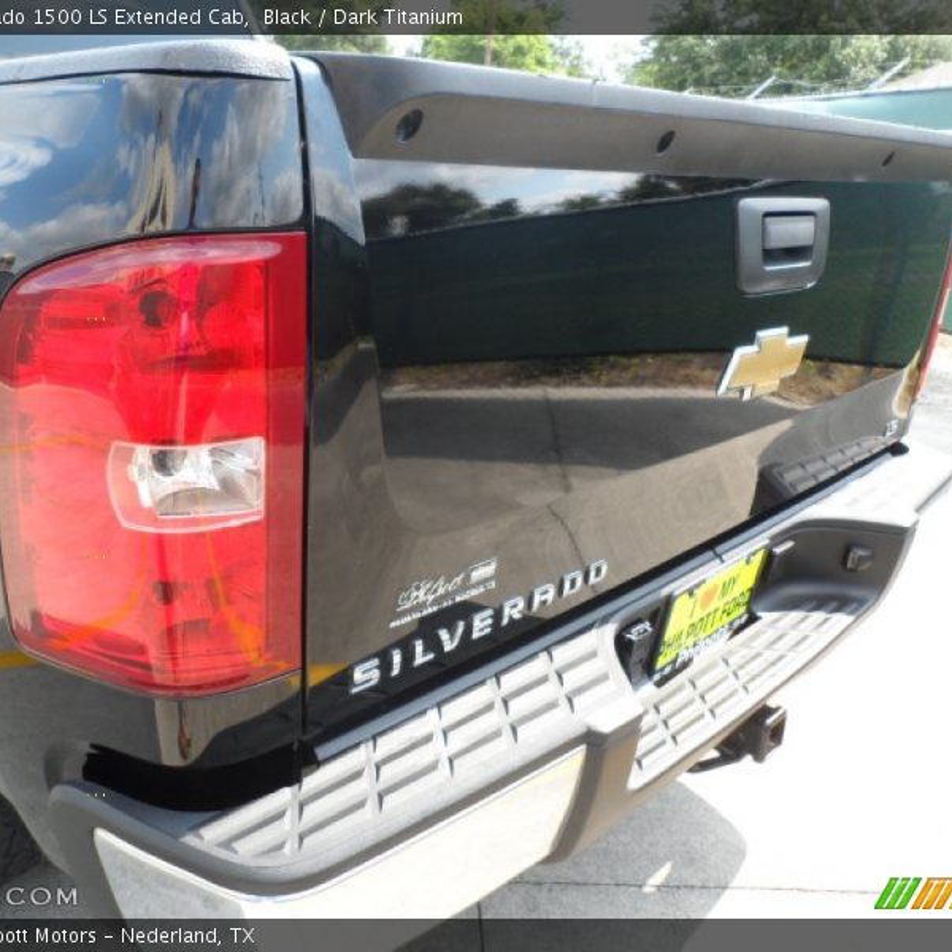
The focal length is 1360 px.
Can you tell if the chrome rear bumper is closer to the camera than the tail light lens at 156,460?

Nope.

Need to know how much deeper the license plate at 706,614 is than the spot at 679,132. Measure in m. Digits only.

0.33

Depth of the spot at 486,251 from the viewer, in m? Digits only.

1.54

Is it the case that the truck tailgate lies farther from the camera than the spot at 833,743?

Nope.

